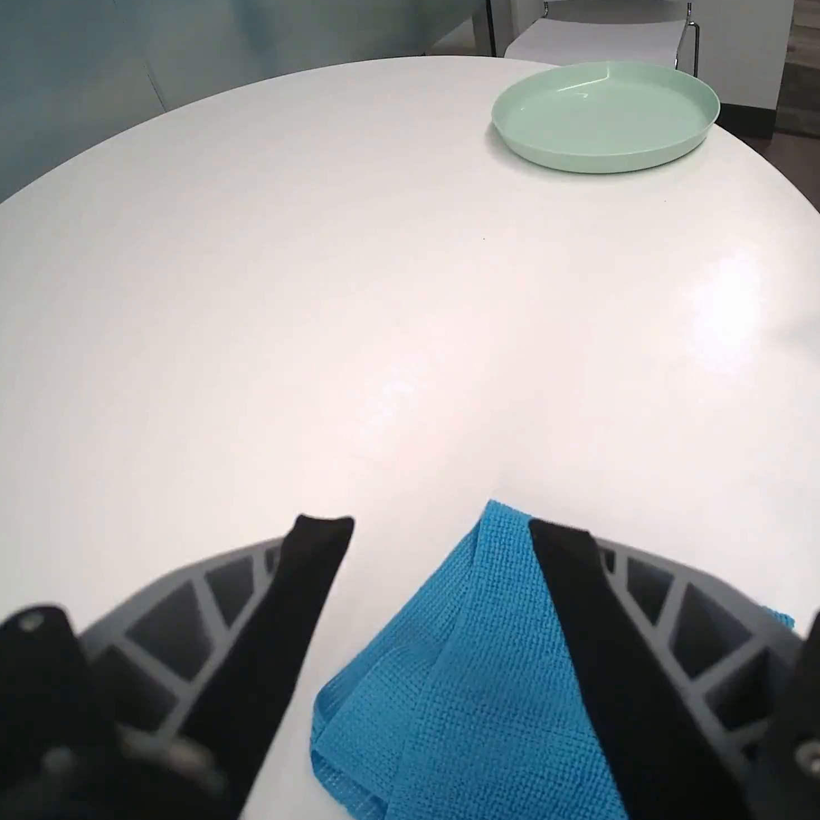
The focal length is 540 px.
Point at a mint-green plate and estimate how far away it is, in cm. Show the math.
Position in the image: (591, 118)
Opposite edges: (493, 124), (719, 110)
Span in pixels = √((719 - 493)² + (124 - 110)²) = 226 px
Real span ≈ 18.3 cm
Distance from the camera = focal length × real span / span in pixels = 540 × 18.3 / 226 = 43.7 cm
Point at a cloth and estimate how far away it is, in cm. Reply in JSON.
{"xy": [452, 738], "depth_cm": 16.5}
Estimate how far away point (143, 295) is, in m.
0.394
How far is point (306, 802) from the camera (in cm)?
17.4
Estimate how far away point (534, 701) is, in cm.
17.1
